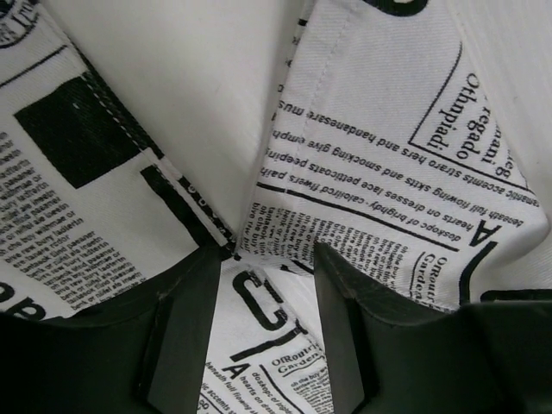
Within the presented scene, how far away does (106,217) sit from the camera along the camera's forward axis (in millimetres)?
140

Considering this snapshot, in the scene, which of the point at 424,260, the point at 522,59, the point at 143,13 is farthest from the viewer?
the point at 424,260

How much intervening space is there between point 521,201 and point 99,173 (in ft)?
0.61

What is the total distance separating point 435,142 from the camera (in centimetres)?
14.2

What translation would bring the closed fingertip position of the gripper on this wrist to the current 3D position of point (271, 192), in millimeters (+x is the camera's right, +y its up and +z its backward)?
(3, 24, 4)

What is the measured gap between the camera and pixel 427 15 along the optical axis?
0.403 feet

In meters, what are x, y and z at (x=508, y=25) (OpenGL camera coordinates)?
(0.089, 0.072, -0.129)

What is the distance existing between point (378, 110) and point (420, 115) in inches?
0.72

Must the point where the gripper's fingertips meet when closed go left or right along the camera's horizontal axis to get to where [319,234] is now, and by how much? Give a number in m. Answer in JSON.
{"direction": "right", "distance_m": 0.025}

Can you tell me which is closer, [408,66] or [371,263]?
[408,66]

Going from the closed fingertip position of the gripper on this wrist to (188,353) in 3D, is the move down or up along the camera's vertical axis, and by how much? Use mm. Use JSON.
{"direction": "down", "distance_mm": 25}

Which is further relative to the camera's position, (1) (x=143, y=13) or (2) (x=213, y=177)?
(2) (x=213, y=177)

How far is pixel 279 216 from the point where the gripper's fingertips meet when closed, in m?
0.02

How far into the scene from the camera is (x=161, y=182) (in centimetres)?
13.6

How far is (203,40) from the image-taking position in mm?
118

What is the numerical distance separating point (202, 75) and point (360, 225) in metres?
0.09

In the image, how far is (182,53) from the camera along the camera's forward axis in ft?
0.39

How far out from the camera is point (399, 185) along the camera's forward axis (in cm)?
15.2

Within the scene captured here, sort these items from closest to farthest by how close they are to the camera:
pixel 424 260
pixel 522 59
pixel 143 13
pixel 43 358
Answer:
pixel 43 358 < pixel 143 13 < pixel 522 59 < pixel 424 260

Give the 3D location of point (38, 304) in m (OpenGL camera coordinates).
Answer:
(-0.108, -0.042, -0.151)

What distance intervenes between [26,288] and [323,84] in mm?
154

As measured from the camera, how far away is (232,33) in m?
0.12

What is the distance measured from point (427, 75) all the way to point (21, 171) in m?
0.16

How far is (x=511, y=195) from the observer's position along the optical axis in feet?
0.51

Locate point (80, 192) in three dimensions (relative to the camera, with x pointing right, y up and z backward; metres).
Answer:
(-0.079, 0.008, -0.134)

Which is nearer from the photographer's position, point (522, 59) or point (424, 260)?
point (522, 59)

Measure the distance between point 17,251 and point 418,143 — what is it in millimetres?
175
